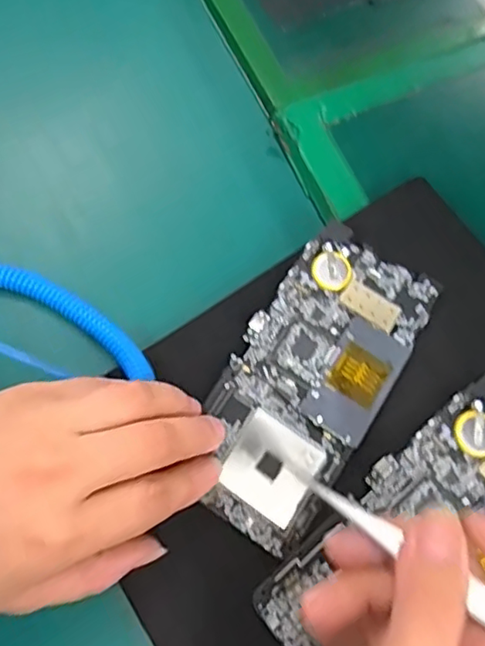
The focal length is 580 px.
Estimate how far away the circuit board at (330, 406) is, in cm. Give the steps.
Edge pixels: (380, 259), (221, 518)
Real size ≈ 15.3 cm
Apparent size = √((380 - 221)² + (518 - 259)²) = 304 px
Distance from the camera = focal length × real size / apparent size = 580 × 15.3 / 304 = 29.2 cm
